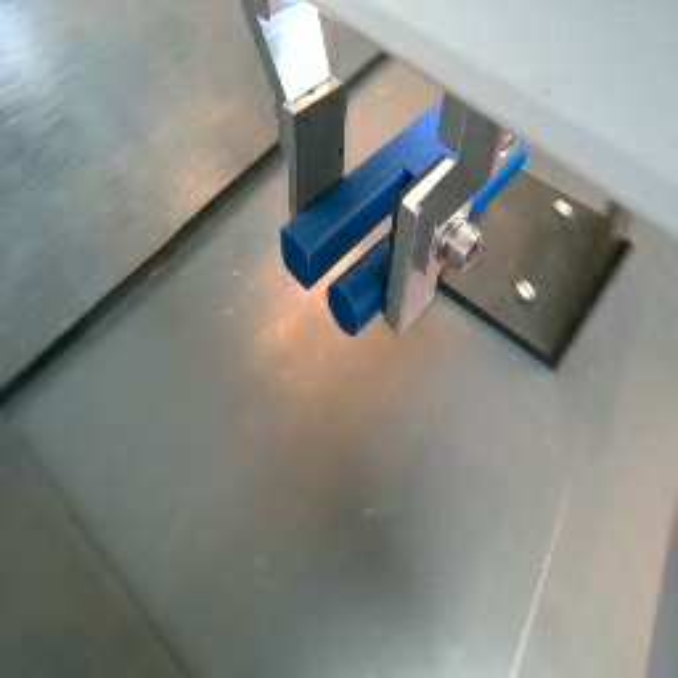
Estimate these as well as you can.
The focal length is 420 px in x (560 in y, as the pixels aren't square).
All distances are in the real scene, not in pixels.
| Distance (the point at <19, 101>, the point at <440, 59>) | 24.2 cm |
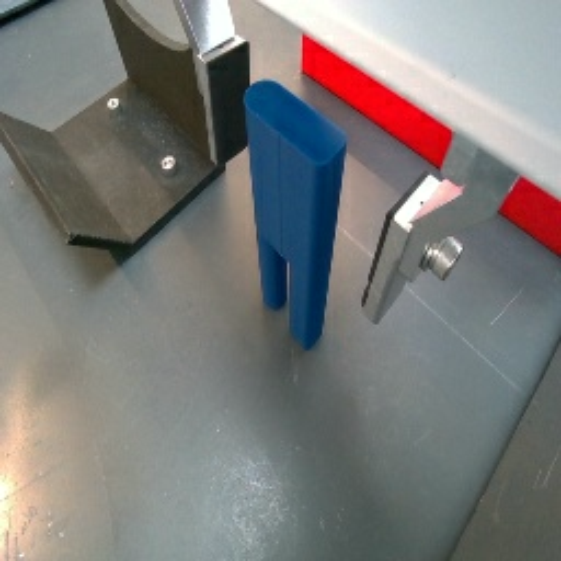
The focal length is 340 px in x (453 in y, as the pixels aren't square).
| Distance (the point at <489, 106>, the point at <253, 406>) | 14.4 cm |
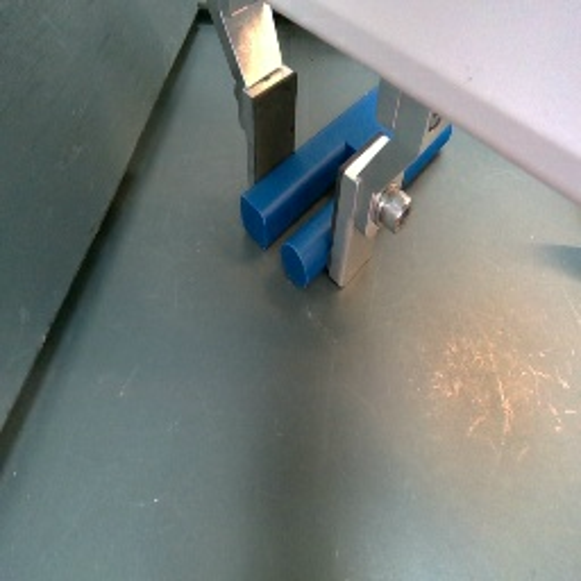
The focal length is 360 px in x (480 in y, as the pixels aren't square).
| Distance (the point at <427, 232>, the point at <382, 209>) | 4.3 cm |
